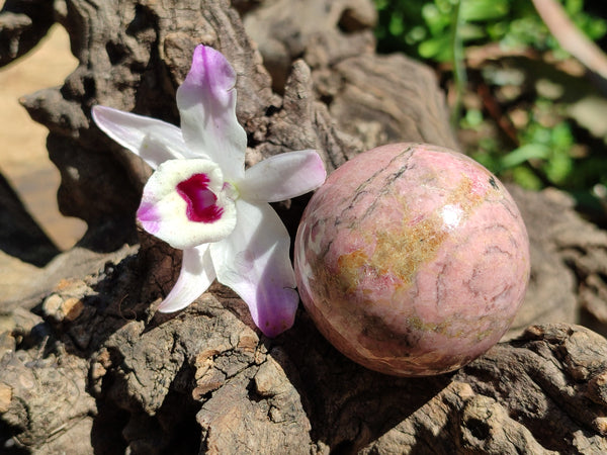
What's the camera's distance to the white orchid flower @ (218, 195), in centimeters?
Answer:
20 centimeters
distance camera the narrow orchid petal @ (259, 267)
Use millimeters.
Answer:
204 millimeters
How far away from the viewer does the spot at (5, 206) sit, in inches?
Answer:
10 inches
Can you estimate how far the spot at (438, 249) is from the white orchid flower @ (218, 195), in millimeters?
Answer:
56 millimeters
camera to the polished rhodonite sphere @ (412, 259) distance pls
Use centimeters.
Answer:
18 centimeters
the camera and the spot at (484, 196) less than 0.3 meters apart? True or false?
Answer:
True
